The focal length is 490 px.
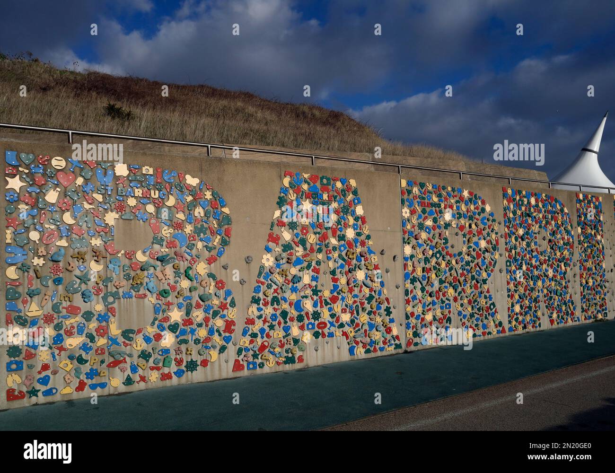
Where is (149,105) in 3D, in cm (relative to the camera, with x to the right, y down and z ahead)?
(-686, -567, 2144)

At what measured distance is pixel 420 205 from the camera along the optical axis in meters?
11.2

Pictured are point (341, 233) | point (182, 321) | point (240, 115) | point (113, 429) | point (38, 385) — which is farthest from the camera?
point (240, 115)

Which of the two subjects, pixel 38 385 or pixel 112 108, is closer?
pixel 38 385

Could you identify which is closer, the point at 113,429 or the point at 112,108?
the point at 113,429

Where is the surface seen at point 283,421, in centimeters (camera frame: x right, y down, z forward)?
(-29, 222, 593)

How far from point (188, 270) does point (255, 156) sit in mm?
6594

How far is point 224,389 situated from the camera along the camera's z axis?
7566 millimetres

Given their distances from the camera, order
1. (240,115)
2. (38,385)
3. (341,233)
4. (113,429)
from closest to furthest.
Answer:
1. (113,429)
2. (38,385)
3. (341,233)
4. (240,115)

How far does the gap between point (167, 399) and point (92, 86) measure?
759 inches

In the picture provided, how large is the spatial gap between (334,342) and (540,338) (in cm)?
583

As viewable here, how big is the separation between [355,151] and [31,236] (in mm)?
14301

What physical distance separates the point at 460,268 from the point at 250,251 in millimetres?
5590

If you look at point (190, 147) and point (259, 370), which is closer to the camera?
point (259, 370)

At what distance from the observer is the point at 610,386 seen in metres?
7.23

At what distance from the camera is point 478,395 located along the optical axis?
22.8 ft

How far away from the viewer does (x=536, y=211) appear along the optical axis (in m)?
14.0

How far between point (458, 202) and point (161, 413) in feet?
28.0

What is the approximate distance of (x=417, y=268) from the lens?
10969 millimetres

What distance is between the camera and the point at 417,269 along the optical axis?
36.0ft

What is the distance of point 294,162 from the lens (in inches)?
603

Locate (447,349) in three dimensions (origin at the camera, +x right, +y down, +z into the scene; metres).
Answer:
(3.05, 2.47, 10.80)

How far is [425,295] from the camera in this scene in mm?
10992
